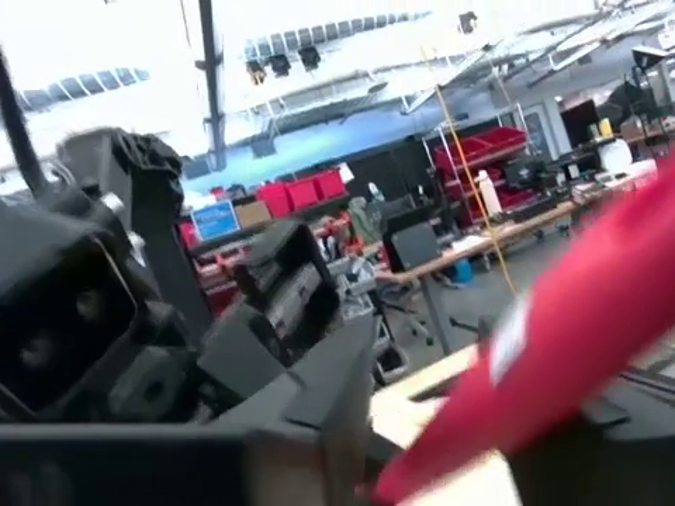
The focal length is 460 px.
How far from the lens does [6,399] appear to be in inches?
5.12

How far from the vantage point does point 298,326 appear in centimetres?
21.3

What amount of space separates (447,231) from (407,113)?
8.516ft

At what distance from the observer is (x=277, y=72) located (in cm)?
426.9

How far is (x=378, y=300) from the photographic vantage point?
2175mm

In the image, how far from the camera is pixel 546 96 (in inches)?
184.54

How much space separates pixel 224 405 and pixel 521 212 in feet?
8.345

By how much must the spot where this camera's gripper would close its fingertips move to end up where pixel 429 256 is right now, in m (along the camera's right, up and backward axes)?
(0.421, 0.002, -2.025)

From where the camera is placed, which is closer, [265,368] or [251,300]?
[265,368]

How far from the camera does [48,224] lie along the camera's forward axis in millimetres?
143

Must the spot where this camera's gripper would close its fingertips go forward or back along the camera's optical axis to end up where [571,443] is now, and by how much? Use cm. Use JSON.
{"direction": "back", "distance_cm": 4.6}

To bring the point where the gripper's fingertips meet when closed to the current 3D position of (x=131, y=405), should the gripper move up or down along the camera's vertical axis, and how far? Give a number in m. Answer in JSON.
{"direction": "down", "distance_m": 0.029}

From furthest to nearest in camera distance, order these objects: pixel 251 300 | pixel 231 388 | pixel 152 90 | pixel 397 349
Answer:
pixel 152 90, pixel 397 349, pixel 251 300, pixel 231 388

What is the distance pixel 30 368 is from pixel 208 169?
15.384 feet

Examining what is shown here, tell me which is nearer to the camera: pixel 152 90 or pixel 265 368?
pixel 265 368

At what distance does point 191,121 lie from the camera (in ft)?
14.548

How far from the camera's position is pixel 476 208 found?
2987mm

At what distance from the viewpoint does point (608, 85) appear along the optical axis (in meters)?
4.565

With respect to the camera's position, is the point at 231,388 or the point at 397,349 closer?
the point at 231,388

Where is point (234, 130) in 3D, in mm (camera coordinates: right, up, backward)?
(-1011, 1220, -4610)

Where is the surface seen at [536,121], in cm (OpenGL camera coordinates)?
(208.5, 137.8, -457.1)

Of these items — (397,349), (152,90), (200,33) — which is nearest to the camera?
(397,349)

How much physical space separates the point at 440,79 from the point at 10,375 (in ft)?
16.740

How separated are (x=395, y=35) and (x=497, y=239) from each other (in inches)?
125.27

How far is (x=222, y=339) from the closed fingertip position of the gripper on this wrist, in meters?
0.073

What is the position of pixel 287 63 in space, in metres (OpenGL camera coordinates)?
(-0.452, 1.753, -4.259)

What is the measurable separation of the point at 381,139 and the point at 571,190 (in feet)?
8.415
